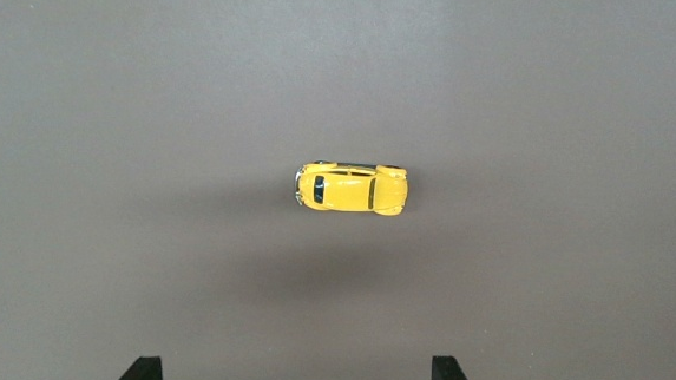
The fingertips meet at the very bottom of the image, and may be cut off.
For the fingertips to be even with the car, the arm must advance 11 in.
